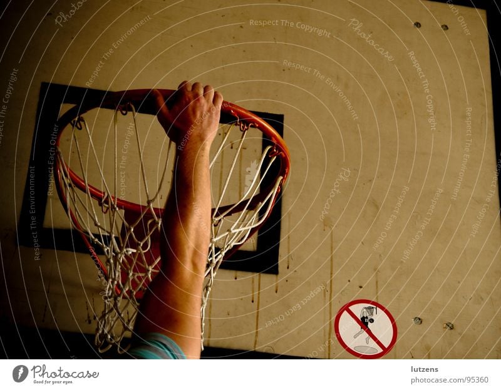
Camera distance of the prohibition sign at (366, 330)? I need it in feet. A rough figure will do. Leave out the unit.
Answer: 5
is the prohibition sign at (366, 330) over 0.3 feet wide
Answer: Yes
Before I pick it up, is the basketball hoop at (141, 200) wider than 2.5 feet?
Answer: No
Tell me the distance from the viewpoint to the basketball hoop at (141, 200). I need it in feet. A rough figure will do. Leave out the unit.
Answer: 5
